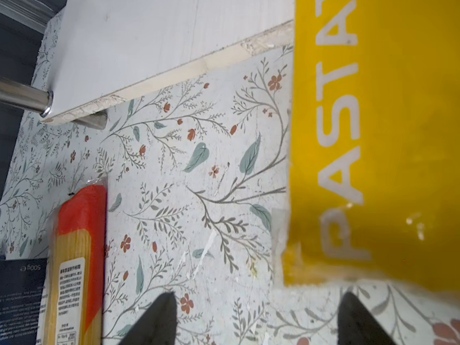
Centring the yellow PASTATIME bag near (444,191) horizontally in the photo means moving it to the left.
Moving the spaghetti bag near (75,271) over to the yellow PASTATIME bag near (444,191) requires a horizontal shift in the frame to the right.
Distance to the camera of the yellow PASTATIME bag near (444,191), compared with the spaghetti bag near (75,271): closer.
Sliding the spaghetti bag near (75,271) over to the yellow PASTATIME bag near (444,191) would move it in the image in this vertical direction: up.
